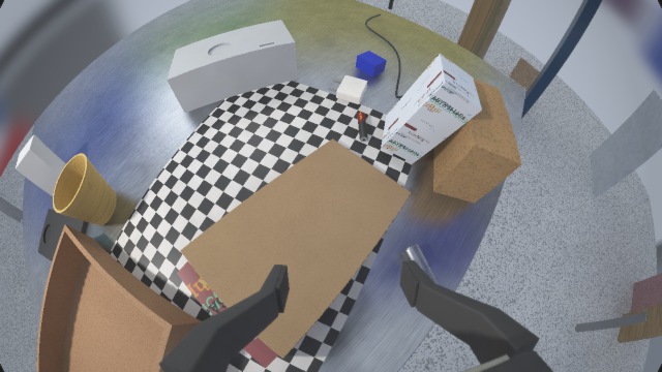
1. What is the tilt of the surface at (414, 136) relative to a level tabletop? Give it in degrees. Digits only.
90
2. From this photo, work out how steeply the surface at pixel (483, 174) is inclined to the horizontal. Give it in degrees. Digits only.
90
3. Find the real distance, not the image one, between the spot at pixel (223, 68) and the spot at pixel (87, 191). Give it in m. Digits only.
0.244
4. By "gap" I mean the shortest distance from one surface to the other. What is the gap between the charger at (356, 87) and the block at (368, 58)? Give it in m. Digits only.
0.035
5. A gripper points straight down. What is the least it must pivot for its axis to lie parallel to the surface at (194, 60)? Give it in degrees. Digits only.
90
